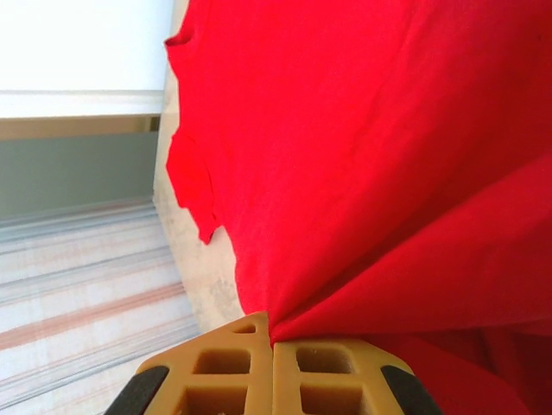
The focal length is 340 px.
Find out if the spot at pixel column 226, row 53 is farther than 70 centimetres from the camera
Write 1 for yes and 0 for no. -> 0
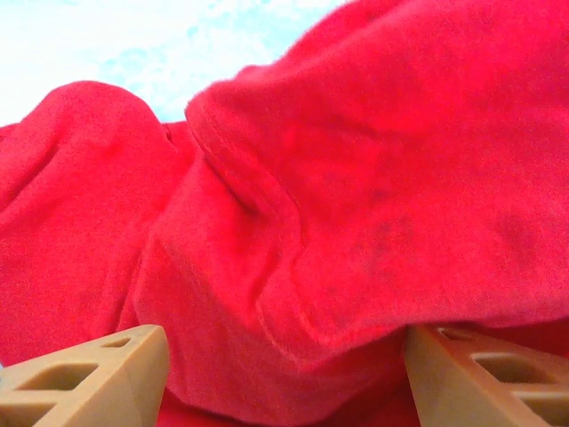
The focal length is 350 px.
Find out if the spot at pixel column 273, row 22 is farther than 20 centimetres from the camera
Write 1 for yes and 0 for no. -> 1
